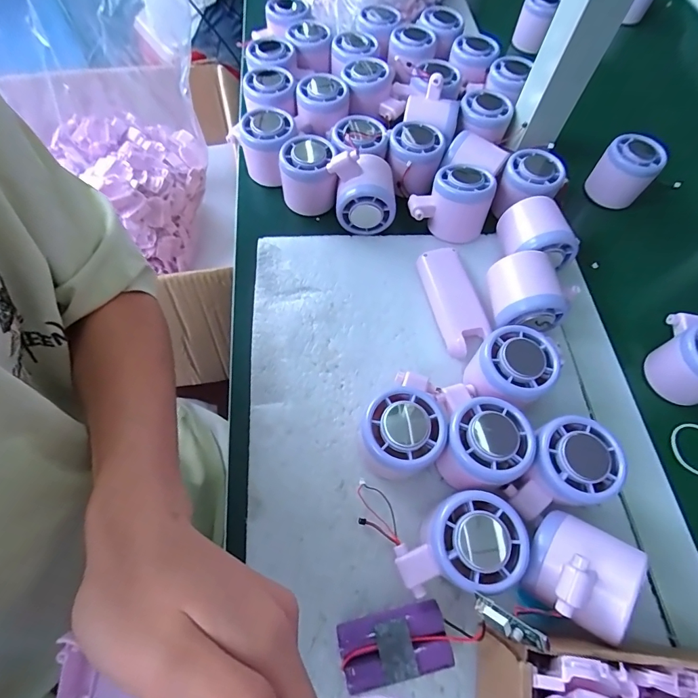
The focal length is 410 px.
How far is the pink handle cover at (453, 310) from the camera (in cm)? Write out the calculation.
Endpoints: (426, 252), (466, 357)
Real size ~ 10.1 cm
Apparent size = sqrt((466 - 426)**2 + (357 - 252)**2) = 112 px
Depth = focal length * real size / apparent size = 410 * 10.1 / 112 = 37.0 cm
